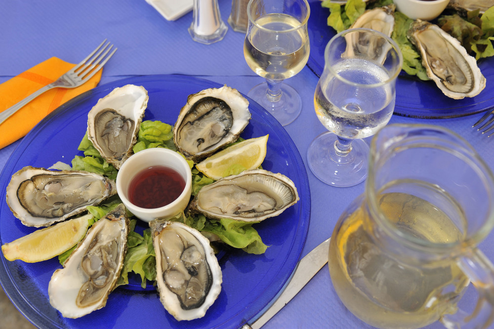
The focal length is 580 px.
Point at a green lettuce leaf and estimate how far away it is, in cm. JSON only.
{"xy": [229, 232], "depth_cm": 47.1}
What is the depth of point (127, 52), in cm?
62.7
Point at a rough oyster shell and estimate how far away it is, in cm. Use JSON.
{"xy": [91, 267], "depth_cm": 46.5}
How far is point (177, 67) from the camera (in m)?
0.620
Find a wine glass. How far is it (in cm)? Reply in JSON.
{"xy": [353, 102], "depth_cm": 48.8}
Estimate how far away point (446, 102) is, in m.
0.567
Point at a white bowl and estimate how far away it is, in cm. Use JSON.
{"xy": [146, 163], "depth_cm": 50.2}
